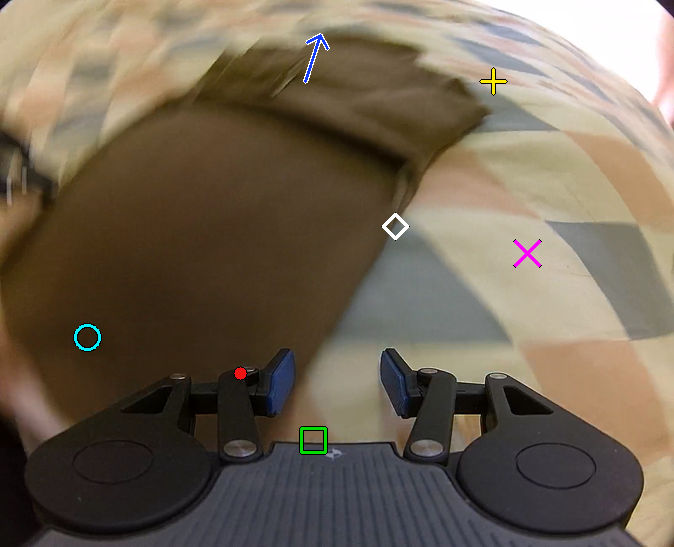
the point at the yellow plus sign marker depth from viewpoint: 345 millimetres
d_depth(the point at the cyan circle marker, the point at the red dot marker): 68 millimetres
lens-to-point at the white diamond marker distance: 231 millimetres
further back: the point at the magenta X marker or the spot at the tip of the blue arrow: the spot at the tip of the blue arrow
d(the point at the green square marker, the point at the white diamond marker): 159 millimetres
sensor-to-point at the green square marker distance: 162 millimetres
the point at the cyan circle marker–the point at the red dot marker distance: 155 millimetres
